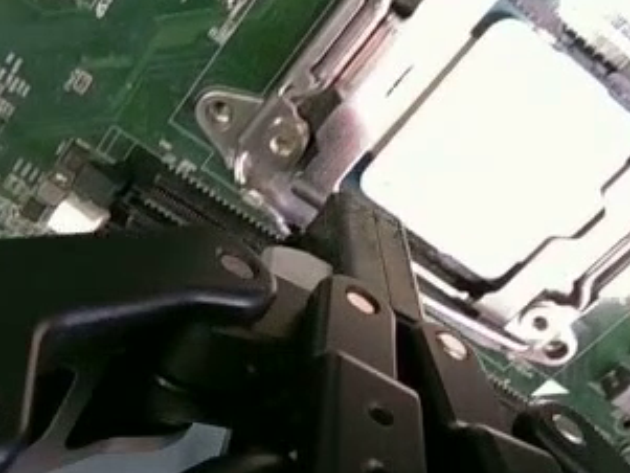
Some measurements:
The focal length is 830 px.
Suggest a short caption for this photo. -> Robot gripper at a motherboard socket
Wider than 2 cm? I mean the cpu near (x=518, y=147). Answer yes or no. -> yes
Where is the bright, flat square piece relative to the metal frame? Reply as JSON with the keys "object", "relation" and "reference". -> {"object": "bright flat square piece", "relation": "in", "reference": "metal frame"}
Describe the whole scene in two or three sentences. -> A black jointed gripper reaches in from the bottom of the view over a green circuit board. Its tip is beside a shiny metal frame that surrounds a bright, washed-out square area. Small electronic parts and printed white markings are visible on the board.
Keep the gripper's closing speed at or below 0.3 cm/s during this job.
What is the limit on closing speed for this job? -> 0.3 cm/s
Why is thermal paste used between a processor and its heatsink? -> It fills tiny air gaps so heat passes more easily from the processor to the heatsink.
